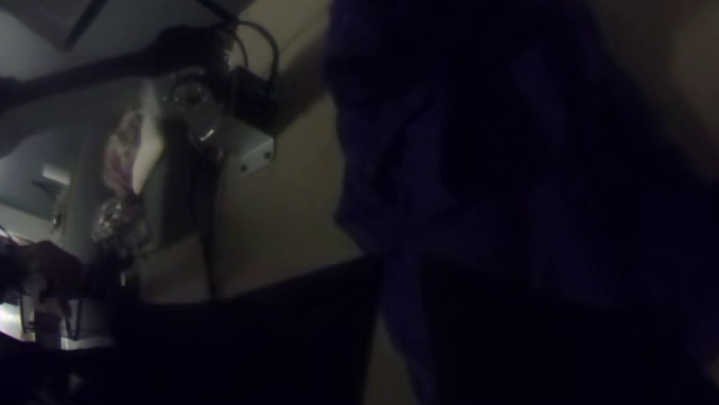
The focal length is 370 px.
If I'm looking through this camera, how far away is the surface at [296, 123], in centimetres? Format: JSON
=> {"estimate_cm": 34.3}
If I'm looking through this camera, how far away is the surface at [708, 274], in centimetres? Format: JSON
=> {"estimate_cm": 10.8}
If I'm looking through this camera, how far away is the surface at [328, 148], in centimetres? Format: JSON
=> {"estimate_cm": 30.8}
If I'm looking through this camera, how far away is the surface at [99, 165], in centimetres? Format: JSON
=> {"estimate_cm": 175.9}
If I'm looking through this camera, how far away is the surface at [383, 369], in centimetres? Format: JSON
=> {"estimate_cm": 23.0}
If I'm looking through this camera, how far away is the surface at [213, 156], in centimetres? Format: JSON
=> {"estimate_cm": 42.2}
